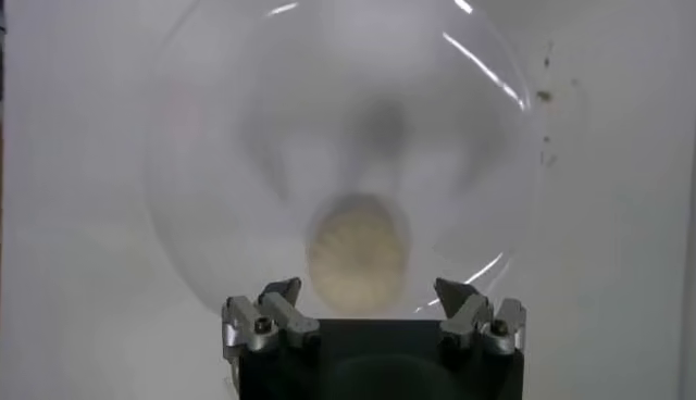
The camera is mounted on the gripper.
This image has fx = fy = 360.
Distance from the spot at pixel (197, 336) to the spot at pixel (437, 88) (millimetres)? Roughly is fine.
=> My estimate is 283 mm.
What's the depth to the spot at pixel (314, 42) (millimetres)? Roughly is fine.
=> Maybe 281 mm.
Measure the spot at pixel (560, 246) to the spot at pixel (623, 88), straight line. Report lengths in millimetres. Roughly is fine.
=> roughly 147 mm
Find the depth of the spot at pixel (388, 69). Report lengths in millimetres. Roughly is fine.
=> Around 286 mm.
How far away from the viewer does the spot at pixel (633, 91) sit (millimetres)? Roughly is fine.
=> 307 mm or so.
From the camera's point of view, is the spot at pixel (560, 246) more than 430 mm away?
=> No.
